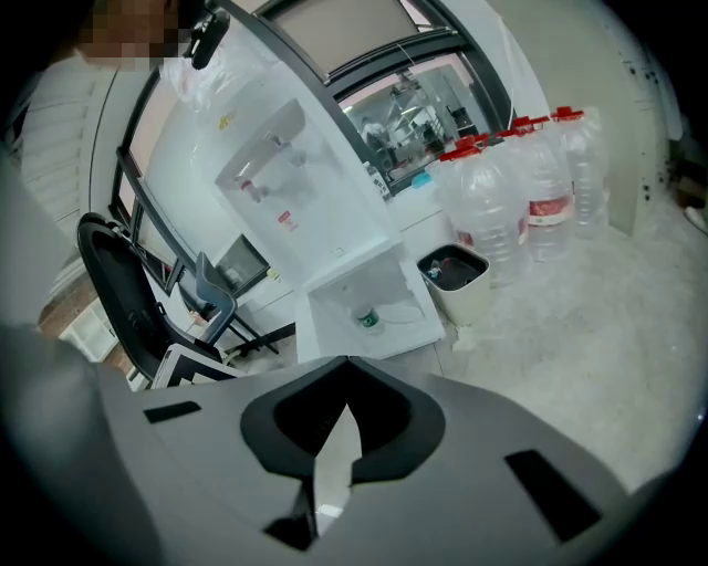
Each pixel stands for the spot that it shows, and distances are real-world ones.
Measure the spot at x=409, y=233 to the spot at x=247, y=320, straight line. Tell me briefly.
Roughly 116.7 cm in a straight line.
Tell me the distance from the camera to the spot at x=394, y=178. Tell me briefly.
I'd say 91.9 cm.
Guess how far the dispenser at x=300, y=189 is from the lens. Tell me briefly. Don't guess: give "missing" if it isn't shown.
Looks like 31.3 cm.
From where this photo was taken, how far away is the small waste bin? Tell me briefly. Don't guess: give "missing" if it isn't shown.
The small waste bin sits about 51.4 cm away.
